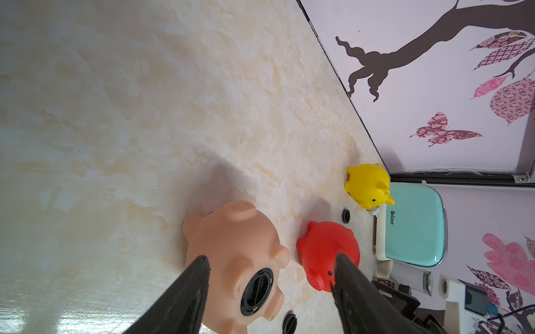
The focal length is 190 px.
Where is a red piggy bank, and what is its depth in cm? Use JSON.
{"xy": [329, 239], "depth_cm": 33.9}
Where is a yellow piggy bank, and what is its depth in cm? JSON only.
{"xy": [366, 186], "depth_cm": 48.8}
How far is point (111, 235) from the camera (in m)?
0.18
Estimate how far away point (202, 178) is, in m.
0.25
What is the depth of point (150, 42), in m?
0.21
